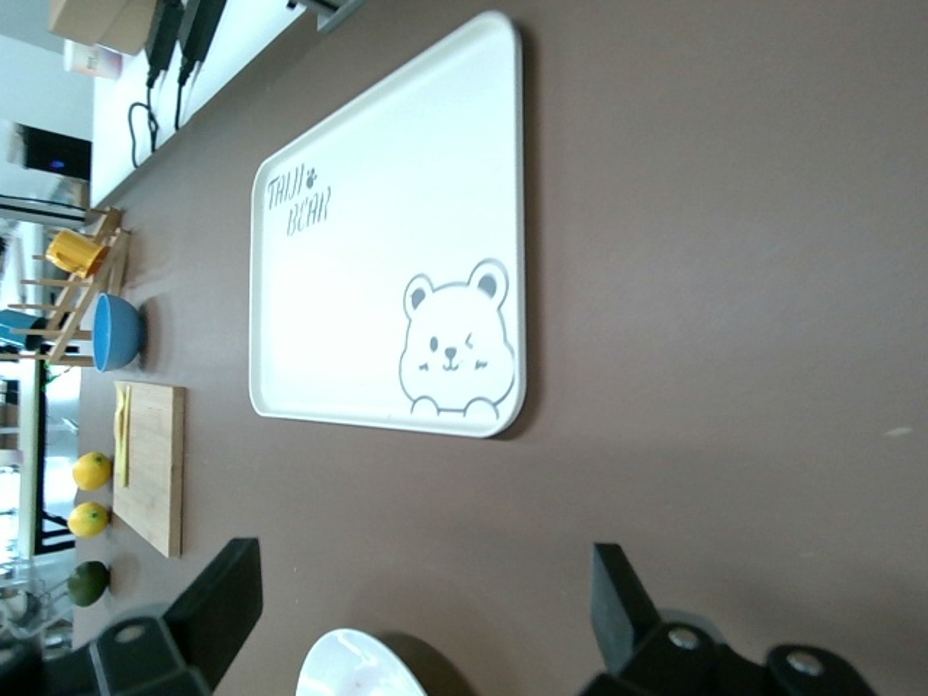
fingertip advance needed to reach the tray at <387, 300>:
27.6 centimeters
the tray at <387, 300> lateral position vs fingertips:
4.8 centimeters to the left
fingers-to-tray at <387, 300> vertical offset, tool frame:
6.6 centimeters up
